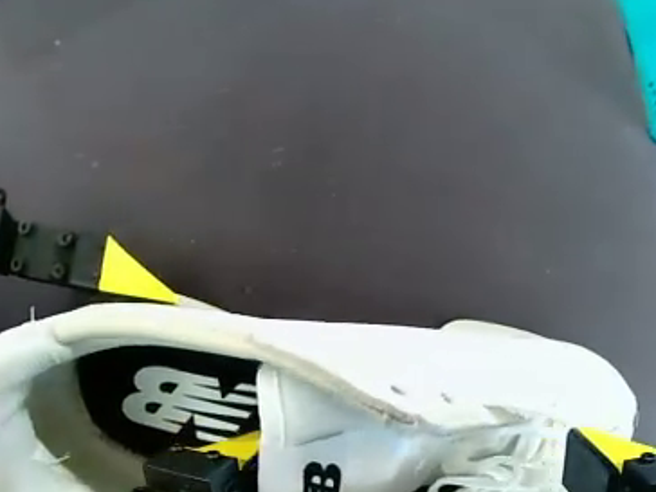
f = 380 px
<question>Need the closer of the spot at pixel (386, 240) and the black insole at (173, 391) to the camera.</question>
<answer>the black insole at (173, 391)</answer>
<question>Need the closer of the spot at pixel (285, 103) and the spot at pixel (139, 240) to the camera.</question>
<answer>the spot at pixel (139, 240)</answer>
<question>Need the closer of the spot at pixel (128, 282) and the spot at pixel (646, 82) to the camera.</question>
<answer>the spot at pixel (128, 282)</answer>
